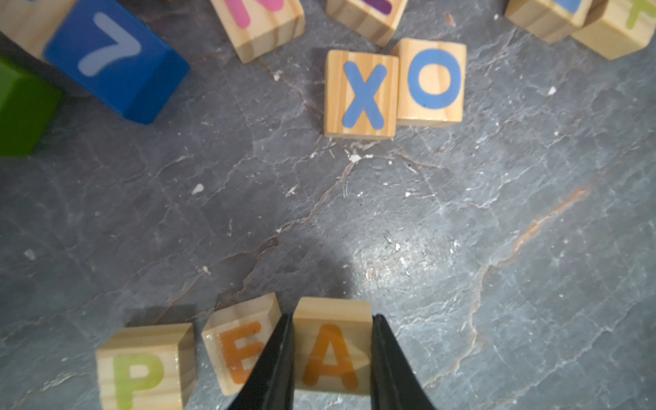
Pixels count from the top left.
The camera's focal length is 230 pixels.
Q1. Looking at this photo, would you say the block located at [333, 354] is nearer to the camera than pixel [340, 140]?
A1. yep

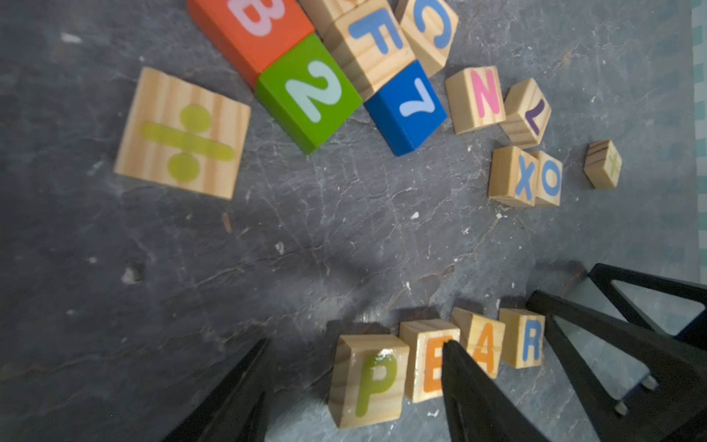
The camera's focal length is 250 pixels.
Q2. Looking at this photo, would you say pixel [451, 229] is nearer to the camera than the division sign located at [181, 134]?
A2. nope

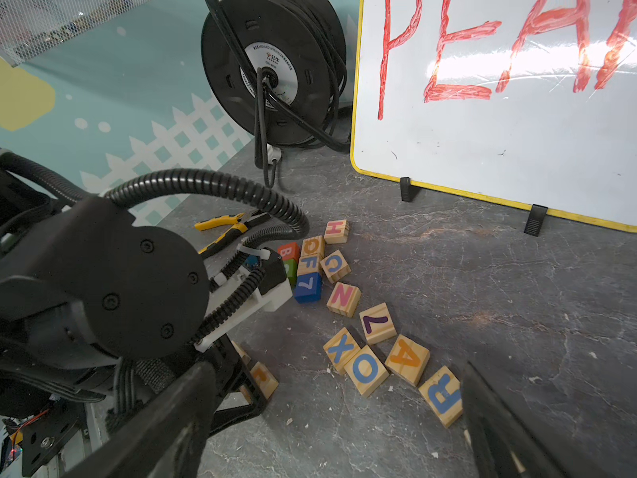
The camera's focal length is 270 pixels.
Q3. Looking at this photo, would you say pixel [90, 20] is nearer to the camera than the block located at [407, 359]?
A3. nope

